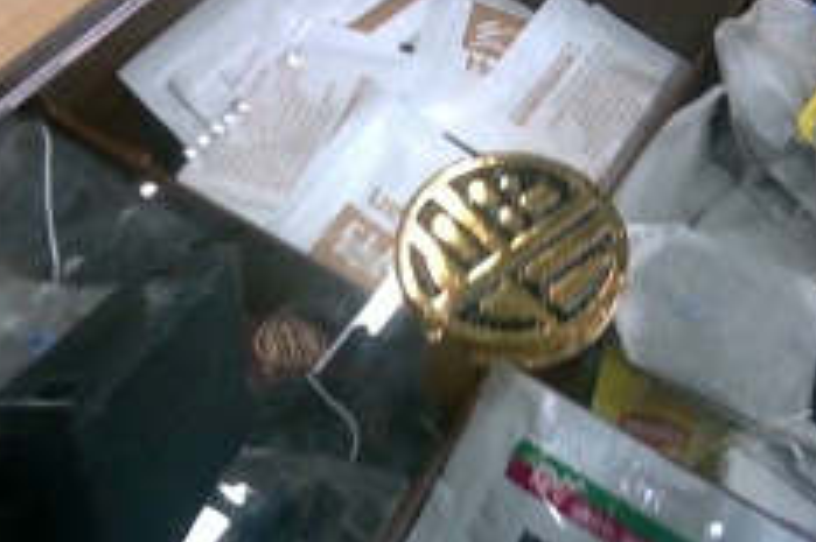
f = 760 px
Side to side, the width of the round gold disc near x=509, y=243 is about 3 cm.
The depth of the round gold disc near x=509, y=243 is 11 cm.
